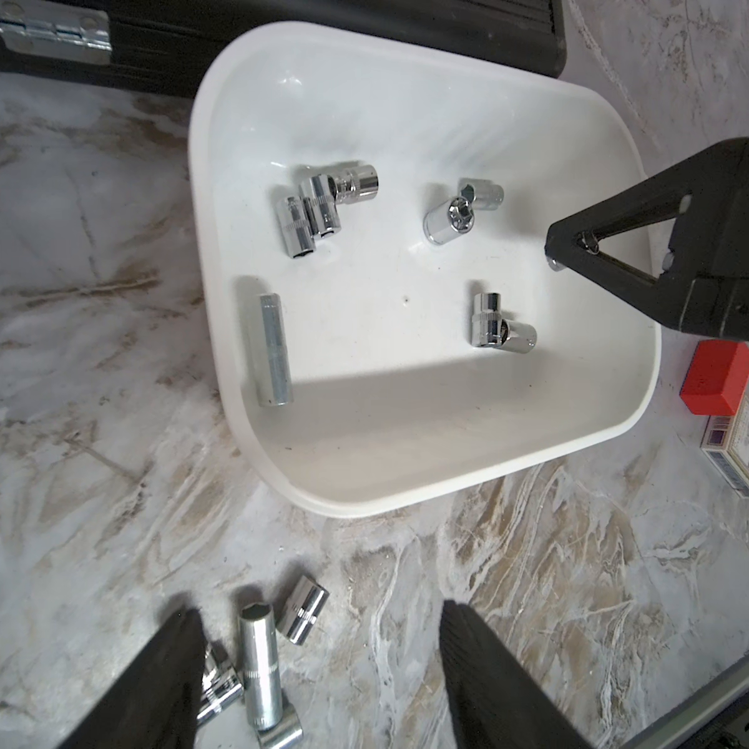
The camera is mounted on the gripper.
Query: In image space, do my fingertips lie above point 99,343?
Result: no
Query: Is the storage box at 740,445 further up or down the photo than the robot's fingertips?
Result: up
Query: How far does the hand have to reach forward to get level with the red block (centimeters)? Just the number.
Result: 25.0
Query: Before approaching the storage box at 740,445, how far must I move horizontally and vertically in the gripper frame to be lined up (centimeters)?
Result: right 35.9, then down 11.6
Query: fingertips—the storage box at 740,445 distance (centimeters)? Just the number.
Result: 44.7
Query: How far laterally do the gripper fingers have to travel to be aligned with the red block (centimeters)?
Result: right 32.3
